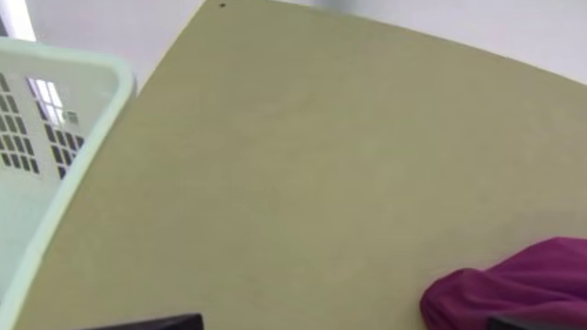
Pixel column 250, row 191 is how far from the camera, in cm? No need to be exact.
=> 38cm
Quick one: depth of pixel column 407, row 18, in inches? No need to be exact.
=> 22in
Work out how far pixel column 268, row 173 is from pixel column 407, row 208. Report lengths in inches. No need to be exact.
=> 5in
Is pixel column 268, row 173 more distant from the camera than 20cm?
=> yes
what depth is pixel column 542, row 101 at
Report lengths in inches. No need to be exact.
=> 18in
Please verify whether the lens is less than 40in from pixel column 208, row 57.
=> yes
